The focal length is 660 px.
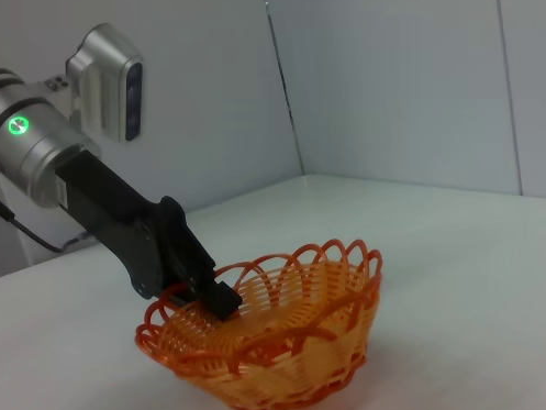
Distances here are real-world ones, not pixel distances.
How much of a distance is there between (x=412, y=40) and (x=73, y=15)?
404mm

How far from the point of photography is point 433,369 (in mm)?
367

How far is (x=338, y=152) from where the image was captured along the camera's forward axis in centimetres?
88.3

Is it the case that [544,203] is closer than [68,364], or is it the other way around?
[68,364]

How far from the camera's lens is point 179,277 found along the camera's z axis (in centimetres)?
38.4

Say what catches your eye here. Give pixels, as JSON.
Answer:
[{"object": "basket", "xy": [270, 338]}]

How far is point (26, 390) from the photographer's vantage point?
0.467 m

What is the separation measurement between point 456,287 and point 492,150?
0.231m

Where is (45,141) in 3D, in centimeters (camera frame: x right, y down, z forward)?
(-12.7, -3.6, 38.2)

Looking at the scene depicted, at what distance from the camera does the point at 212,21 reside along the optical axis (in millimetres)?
896

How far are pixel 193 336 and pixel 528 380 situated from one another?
183 millimetres

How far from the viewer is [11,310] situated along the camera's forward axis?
0.652 m

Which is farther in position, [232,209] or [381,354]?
[232,209]

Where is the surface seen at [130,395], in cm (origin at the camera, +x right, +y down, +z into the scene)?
(-9.0, 12.0, 42.4)

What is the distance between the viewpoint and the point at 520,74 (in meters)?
0.594

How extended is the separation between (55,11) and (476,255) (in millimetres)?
570

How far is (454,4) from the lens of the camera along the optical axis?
63.5 cm

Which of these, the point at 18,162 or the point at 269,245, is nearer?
the point at 18,162
